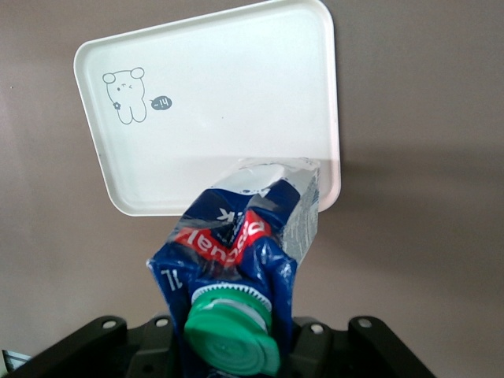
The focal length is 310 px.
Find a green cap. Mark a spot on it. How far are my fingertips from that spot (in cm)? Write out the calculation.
Where the fingertips would meet: pixel (233, 301), depth ≈ 16.4 cm
Green cap: pixel (228, 326), depth ≈ 9.1 cm
Forward = object depth - fingertip depth = 9.1 - 16.4 = -7.3 cm
Right of the fingertips ≈ 0.3 cm
Down from the fingertips ≈ -1.9 cm
Straight-line distance = sqrt(forward^2 + right^2 + down^2) = sqrt((-7.3)^2 + 0.3^2 + (-1.9)^2) = 7.5 cm
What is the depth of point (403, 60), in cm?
28.7
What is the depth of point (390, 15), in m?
0.28
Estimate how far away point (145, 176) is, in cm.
40.7
